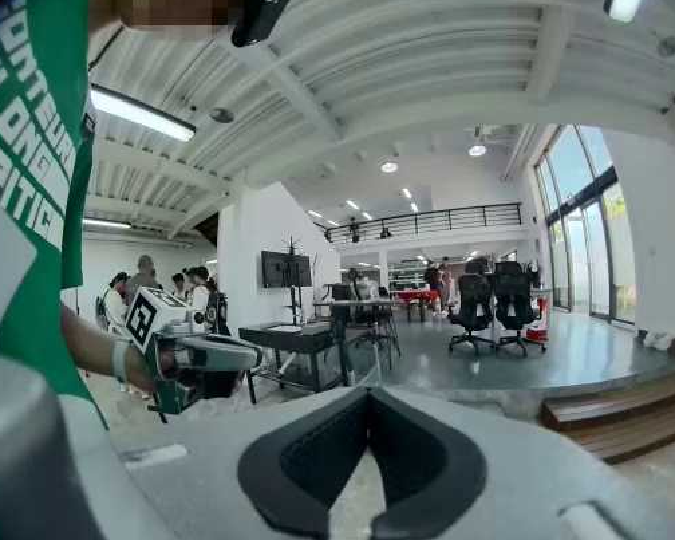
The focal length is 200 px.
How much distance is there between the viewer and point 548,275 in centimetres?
393.0

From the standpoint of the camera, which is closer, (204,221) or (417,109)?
(417,109)

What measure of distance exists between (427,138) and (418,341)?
249.55 inches

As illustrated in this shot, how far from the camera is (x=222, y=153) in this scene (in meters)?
2.226

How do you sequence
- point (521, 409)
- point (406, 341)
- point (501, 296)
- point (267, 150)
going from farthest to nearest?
point (406, 341)
point (267, 150)
point (501, 296)
point (521, 409)

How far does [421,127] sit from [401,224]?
627.0 cm

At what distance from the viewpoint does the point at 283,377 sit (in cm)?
189.8

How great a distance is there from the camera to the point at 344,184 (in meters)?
8.020

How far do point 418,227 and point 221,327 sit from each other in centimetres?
706.8

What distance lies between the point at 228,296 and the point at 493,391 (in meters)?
3.368

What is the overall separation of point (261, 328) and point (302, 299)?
2370 mm

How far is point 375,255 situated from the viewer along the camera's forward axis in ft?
26.103

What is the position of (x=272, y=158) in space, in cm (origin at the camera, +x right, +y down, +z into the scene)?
(-83.3, -138.1, 238.2)

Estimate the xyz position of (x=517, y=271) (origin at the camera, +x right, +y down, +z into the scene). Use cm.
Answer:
(191.4, -2.2, 166.3)

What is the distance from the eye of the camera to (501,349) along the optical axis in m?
1.979

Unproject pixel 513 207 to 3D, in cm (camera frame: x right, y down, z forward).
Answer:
(606.8, -239.1, 541.4)

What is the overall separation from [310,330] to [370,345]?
1739 mm

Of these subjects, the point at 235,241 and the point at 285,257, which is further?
the point at 285,257

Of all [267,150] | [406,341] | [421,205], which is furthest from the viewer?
[421,205]

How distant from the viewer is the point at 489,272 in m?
2.027

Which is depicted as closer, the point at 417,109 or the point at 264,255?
the point at 417,109

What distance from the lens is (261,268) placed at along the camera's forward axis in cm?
373.0

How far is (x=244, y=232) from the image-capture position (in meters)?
2.651
